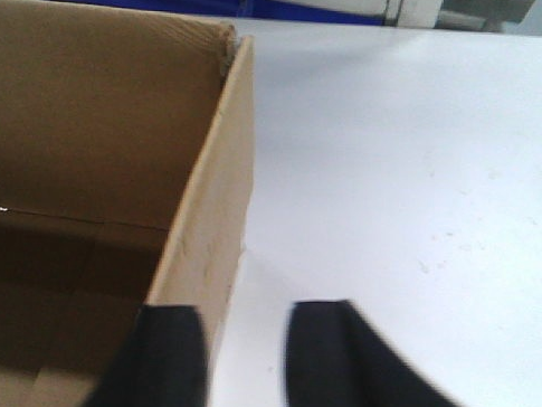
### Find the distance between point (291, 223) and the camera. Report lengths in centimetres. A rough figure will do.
about 54 centimetres

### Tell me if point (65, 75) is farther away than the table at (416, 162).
no

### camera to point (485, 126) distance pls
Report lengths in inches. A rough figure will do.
about 24 inches

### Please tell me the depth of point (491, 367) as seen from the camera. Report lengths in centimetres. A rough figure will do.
about 47 centimetres

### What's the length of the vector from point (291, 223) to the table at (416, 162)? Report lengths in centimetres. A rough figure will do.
about 15 centimetres

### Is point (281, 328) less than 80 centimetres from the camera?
yes

